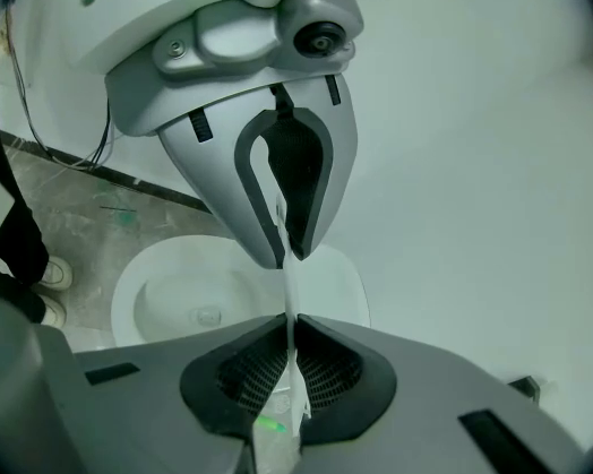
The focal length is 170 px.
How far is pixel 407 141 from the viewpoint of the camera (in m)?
0.611

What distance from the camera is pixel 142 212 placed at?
1.902 feet

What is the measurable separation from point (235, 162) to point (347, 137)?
73mm

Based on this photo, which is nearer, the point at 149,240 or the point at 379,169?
the point at 149,240

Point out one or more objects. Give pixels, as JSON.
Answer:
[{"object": "open bowl", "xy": [192, 300]}]

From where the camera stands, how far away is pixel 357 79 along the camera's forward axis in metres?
0.392

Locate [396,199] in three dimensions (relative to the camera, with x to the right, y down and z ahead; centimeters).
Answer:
(44.3, -16.4, 68.6)

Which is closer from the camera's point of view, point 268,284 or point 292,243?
point 292,243

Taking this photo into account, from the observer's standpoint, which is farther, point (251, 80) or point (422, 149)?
point (422, 149)

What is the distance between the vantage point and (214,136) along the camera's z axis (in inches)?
2.67

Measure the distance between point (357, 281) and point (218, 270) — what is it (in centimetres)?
36.4

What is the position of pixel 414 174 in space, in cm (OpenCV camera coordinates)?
(52.2, -27.3, 64.2)

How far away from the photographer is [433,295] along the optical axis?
51.6 cm

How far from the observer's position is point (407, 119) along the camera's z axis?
51.3 cm

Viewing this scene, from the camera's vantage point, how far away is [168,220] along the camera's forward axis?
66.3cm

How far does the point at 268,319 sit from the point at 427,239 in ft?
2.372

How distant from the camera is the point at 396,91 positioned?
41.7 centimetres

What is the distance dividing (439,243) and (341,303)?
45.6 cm
